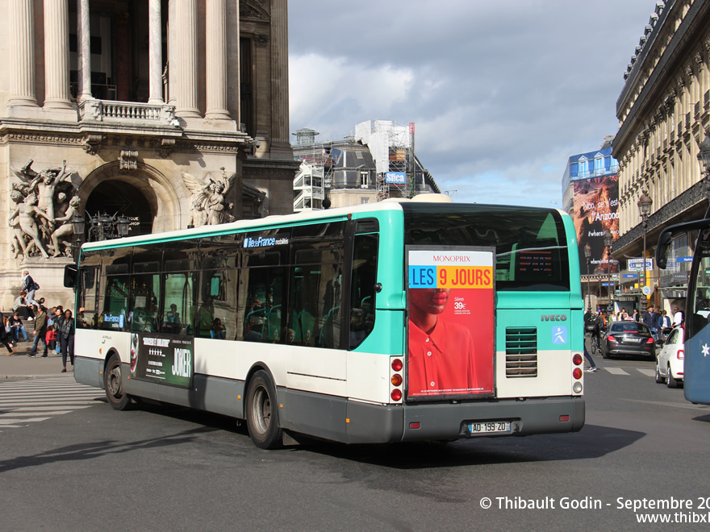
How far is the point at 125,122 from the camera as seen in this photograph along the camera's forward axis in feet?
119

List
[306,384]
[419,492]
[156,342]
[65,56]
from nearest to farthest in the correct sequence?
[419,492] < [306,384] < [156,342] < [65,56]

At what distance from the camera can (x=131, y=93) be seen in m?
44.5

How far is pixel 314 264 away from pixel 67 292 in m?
24.8

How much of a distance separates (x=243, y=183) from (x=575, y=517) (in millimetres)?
41892

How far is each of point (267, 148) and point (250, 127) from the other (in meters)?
1.67

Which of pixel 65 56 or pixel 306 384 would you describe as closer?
pixel 306 384

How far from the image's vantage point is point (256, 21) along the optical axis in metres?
50.2

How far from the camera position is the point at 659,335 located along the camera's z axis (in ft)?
123

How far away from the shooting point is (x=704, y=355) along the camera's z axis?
14.1 metres

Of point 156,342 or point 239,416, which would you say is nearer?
point 239,416

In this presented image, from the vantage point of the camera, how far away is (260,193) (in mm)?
47652

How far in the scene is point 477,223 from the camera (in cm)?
1003

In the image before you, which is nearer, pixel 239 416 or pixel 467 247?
pixel 467 247

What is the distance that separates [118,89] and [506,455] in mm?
37673

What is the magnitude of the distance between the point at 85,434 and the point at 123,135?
2532 centimetres

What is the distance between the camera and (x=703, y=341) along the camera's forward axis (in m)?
14.1

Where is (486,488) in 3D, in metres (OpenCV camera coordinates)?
(1.23, 2.10, 8.73)

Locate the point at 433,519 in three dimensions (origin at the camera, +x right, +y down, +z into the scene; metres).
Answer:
(0.63, 2.04, 7.46)

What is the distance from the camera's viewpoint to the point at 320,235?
10.5m

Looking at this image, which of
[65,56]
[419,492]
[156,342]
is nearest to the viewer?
[419,492]

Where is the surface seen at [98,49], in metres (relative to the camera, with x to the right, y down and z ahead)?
(-12.31, -10.41, 44.32)

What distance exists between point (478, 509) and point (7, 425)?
836 cm
